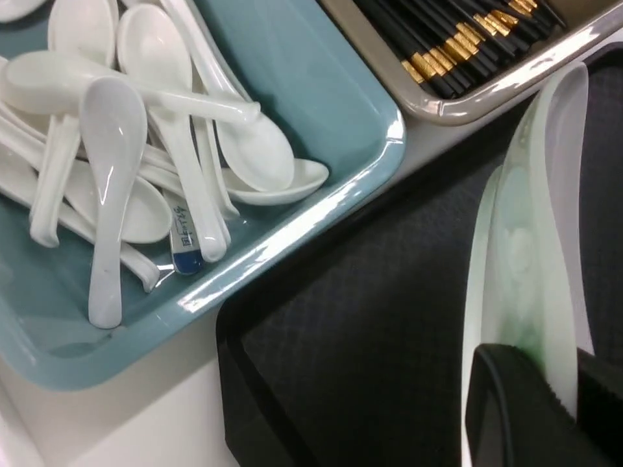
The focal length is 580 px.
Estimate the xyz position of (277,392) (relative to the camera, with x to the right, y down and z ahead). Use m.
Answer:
(-0.021, 0.100, 0.364)

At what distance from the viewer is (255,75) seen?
0.381 meters

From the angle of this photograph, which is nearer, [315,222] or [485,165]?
[315,222]

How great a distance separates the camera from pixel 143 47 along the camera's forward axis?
0.361 metres

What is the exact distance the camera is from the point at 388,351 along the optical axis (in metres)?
0.381

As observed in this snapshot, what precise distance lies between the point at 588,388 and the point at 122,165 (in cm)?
30.4

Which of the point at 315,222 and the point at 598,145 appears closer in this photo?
the point at 315,222

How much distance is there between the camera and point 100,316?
1.121 ft

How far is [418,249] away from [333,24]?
0.521 ft

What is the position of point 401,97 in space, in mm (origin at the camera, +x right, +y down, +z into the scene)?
(47, -72, 311)

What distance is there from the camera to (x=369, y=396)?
37.2 centimetres

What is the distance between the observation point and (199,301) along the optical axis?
0.918 ft

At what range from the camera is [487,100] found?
32.5 centimetres

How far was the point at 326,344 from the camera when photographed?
1.236 feet

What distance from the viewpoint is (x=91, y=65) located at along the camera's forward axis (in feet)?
1.144

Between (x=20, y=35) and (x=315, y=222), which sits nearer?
(x=315, y=222)

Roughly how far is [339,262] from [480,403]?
11.09 inches

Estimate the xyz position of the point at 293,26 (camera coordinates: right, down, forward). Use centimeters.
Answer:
(-1.0, -11.6, 32.9)

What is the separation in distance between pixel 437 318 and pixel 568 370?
296 mm

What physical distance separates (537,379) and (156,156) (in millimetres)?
299

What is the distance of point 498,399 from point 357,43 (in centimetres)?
25.3
